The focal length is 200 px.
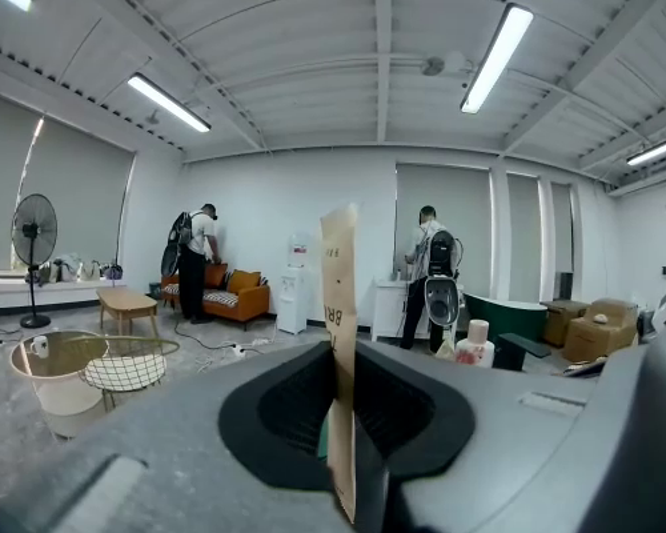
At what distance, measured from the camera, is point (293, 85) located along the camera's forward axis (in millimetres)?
1730

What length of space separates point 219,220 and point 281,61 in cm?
267.2

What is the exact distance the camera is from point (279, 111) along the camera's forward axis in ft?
7.207

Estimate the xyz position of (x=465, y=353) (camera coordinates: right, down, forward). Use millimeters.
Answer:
(199, 137, 264)

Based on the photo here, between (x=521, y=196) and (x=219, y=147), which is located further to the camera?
(x=219, y=147)

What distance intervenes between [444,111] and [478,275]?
2.353 m

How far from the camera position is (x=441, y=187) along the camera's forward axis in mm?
2690

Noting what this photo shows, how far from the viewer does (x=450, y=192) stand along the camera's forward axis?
2.669m

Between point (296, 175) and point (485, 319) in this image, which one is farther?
point (296, 175)

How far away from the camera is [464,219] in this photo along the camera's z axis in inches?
104.41

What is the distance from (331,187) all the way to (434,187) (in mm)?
1600

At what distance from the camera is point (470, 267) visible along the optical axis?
104.53 inches

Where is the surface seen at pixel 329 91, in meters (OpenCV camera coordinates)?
(-0.047, -1.999, 1.810)

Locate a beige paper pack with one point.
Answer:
(341, 335)

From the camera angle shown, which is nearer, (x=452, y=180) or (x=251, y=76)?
(x=251, y=76)

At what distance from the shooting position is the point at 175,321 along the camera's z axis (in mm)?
2344

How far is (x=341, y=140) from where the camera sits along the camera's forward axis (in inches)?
103.87

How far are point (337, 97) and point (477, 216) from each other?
261.0 centimetres
